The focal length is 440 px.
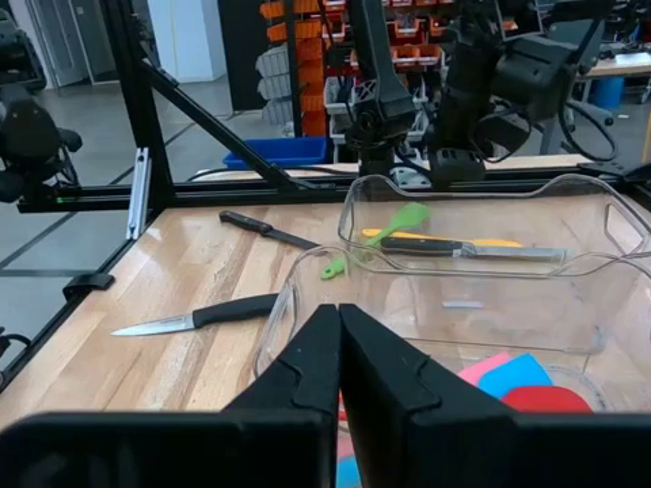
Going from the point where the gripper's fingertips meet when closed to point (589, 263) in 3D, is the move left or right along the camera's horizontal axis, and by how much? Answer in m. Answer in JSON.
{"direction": "right", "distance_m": 0.217}

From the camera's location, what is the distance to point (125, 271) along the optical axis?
56.7 centimetres

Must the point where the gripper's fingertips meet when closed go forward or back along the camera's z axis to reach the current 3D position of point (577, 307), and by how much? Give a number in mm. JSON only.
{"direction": "forward", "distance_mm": 293}

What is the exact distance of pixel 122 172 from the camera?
315.1 centimetres

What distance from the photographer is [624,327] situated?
428mm

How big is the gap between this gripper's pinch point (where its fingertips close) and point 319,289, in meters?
0.403

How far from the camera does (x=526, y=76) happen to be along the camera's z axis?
0.459 meters

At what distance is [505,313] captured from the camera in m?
0.413

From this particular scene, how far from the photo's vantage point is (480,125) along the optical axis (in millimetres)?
543

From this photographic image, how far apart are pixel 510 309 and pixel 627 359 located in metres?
0.102

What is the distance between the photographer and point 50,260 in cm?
243.2

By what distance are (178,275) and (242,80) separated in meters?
4.266

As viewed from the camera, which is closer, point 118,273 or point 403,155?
point 118,273

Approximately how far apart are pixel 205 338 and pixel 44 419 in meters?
0.434

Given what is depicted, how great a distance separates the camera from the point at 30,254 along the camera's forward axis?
2.513 meters

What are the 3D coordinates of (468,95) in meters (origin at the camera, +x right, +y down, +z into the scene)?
(0.166, -0.174, 0.518)

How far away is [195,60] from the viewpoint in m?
5.044

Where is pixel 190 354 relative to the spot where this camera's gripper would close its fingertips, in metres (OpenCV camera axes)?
(-0.138, 0.092, 0.313)

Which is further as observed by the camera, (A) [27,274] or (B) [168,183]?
(A) [27,274]

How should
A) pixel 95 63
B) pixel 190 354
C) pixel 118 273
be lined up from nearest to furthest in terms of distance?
1. pixel 190 354
2. pixel 118 273
3. pixel 95 63

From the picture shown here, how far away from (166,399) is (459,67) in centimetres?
47.2

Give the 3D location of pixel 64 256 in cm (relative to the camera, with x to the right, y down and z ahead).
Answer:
(-157.5, 7.8, 247.4)

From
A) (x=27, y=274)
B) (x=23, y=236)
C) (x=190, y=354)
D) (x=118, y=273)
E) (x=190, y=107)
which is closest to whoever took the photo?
(x=190, y=354)

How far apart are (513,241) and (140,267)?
0.496 meters

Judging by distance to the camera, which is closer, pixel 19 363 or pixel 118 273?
pixel 19 363

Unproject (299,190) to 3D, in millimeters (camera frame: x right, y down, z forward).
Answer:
(-45, -89, 717)

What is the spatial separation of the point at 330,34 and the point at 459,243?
2129 mm
